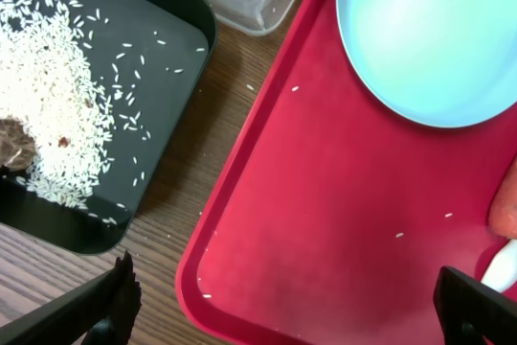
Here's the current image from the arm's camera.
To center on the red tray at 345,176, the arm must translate right.
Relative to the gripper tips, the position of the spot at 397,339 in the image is lower.
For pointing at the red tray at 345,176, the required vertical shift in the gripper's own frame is down.
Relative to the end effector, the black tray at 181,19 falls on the left.
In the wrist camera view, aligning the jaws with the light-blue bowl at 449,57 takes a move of 14cm right and 5cm up.
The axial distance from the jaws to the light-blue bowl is 20cm.
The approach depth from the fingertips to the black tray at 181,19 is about 19cm.
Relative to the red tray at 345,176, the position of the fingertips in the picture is lower.
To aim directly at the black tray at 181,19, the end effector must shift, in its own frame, up.
